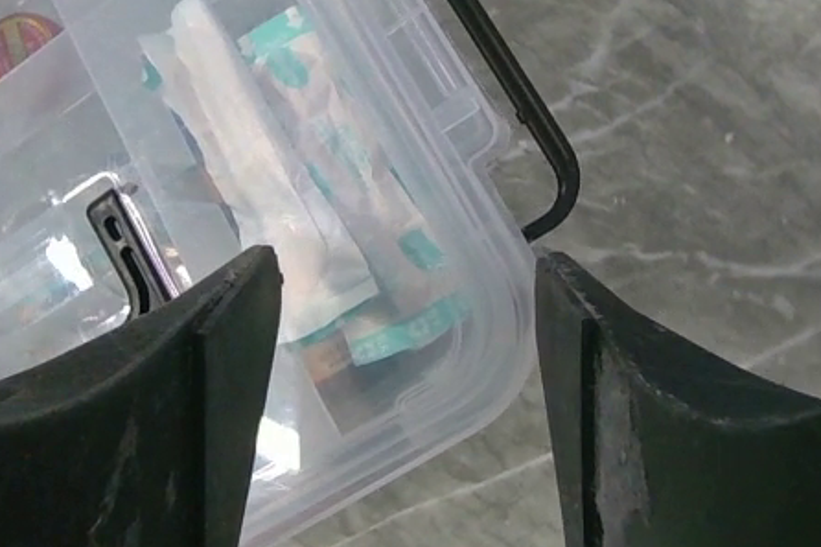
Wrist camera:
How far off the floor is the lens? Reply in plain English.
The lens's height over the floor is 27.6 centimetres.
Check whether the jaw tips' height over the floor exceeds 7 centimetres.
Yes
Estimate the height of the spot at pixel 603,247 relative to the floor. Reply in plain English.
The spot at pixel 603,247 is 0.0 centimetres above the floor.
